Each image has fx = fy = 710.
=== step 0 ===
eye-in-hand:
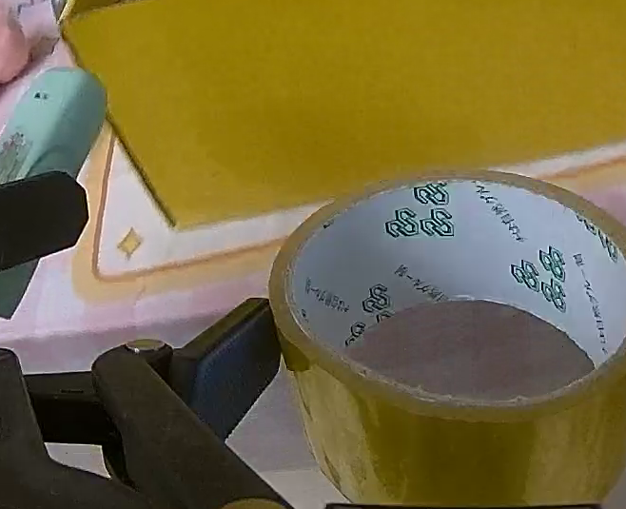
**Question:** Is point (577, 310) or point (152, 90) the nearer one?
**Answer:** Point (577, 310).

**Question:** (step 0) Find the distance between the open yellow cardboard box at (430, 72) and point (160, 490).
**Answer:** 216 mm.

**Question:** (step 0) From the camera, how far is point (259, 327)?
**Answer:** 130 mm.

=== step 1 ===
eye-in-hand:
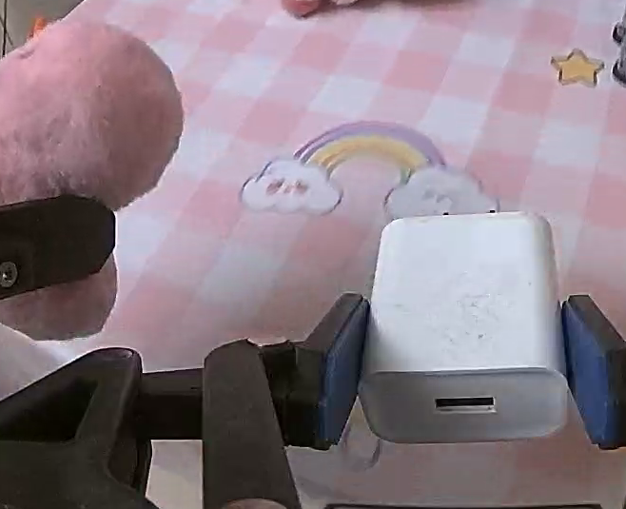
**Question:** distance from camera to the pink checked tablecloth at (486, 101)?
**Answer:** 318 mm.

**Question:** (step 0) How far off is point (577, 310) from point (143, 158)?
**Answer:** 195 mm.

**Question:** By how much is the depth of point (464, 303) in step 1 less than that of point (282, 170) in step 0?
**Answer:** 163 mm.

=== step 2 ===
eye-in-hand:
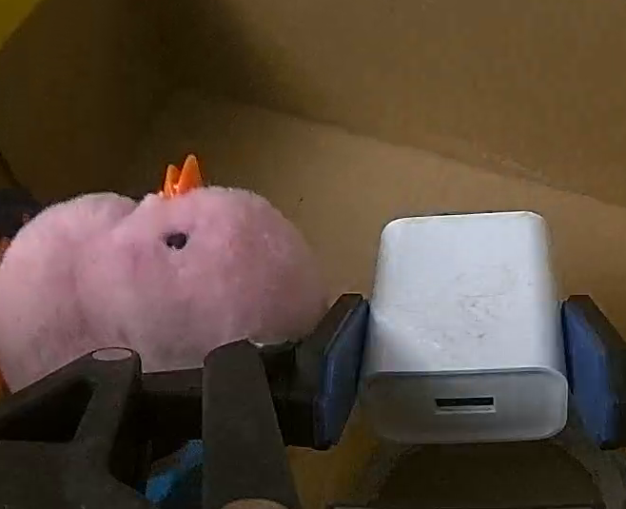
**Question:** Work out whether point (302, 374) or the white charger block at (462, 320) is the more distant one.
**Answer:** The white charger block at (462, 320).

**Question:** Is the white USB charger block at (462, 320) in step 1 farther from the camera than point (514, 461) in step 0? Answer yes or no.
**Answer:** Yes.

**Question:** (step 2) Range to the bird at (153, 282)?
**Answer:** 137 mm.

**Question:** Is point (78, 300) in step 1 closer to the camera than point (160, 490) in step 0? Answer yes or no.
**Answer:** No.

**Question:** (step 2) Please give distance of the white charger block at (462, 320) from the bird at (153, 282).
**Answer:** 59 mm.

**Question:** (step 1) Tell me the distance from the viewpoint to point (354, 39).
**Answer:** 357 mm.

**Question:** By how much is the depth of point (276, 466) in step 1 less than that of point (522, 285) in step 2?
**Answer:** 60 mm.

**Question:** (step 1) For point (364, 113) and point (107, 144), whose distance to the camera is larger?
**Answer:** Point (364, 113).

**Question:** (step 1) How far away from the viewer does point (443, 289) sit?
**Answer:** 138 mm.

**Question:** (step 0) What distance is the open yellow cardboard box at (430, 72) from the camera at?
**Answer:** 257 mm.

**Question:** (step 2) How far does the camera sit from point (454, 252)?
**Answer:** 145 mm.

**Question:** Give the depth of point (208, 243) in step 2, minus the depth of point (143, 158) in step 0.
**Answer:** -149 mm.

